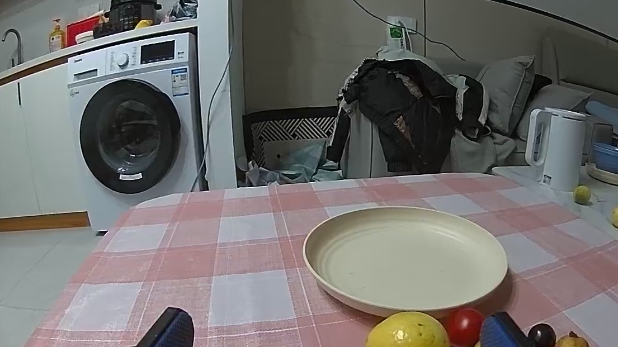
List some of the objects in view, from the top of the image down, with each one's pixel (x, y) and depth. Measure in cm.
- black jacket: [411, 106]; 108.9 cm
- white washing machine: [135, 115]; 130.8 cm
- white electric kettle: [555, 143]; 78.6 cm
- yellow-green fruit: [581, 194]; 69.9 cm
- beige round plate: [384, 261]; 33.7 cm

